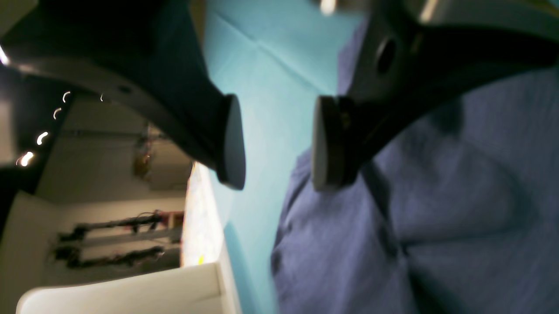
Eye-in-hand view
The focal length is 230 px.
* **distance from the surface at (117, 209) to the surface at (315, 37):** 176 in
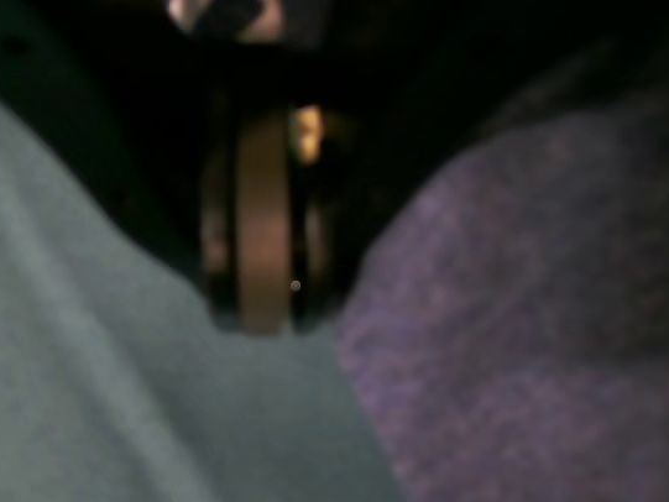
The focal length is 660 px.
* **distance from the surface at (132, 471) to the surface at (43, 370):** 1 in
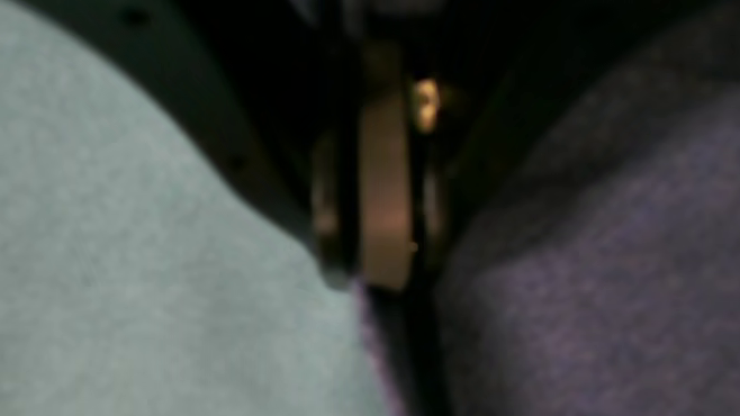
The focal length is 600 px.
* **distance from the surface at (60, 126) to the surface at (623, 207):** 4 in
